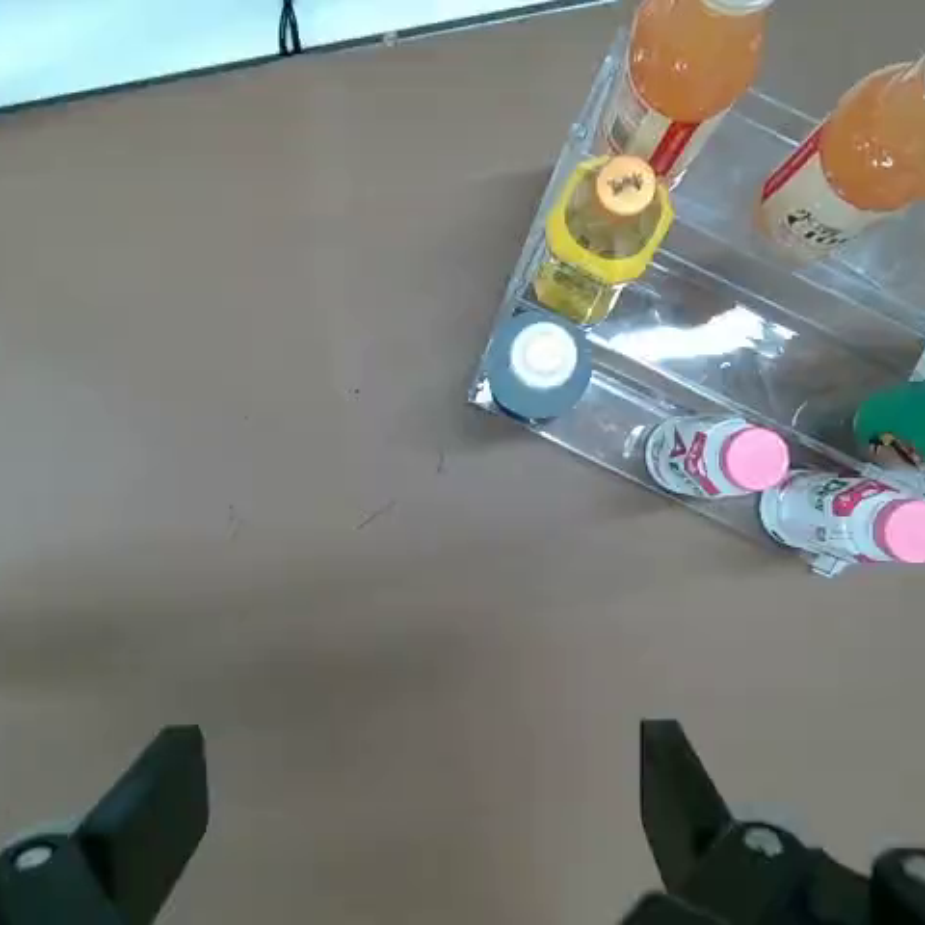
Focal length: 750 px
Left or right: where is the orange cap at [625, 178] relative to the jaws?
That's right.
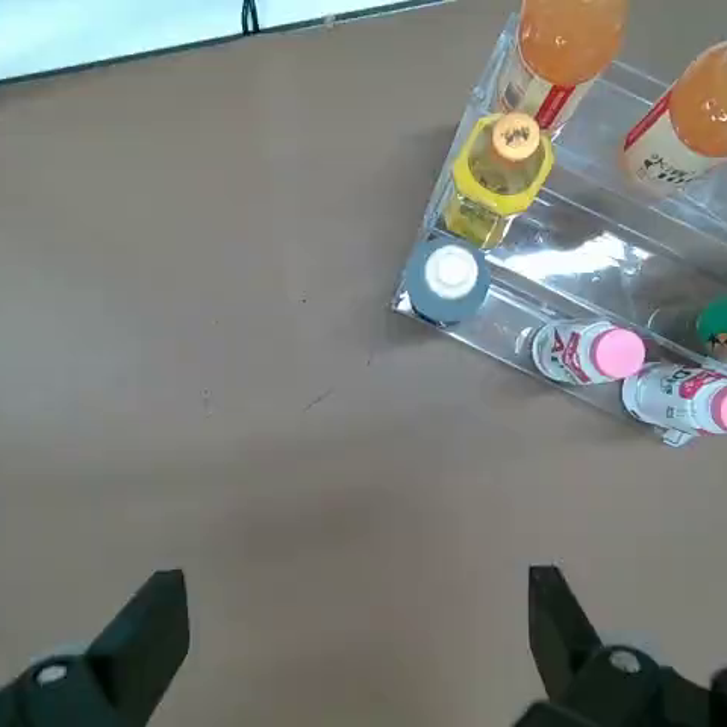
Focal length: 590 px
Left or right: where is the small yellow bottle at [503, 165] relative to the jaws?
That's right.
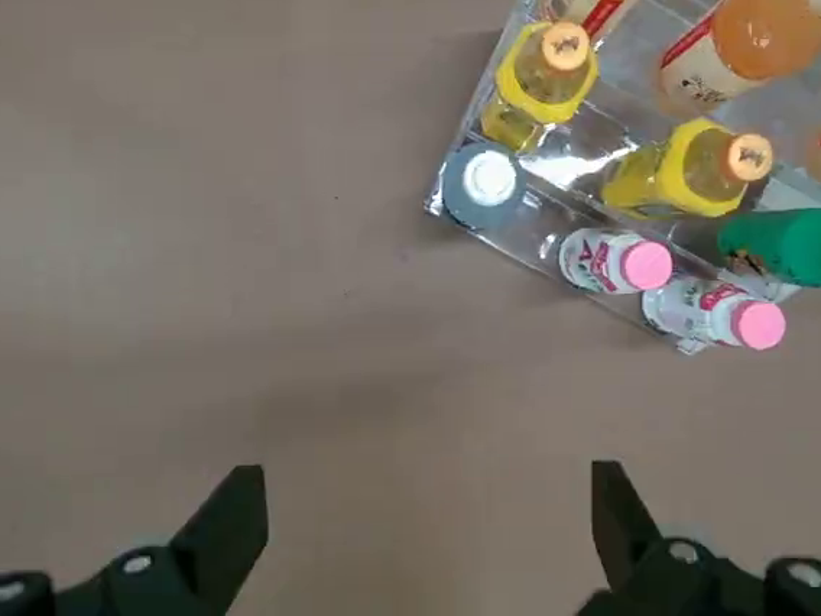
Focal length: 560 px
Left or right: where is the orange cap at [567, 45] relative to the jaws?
That's right.
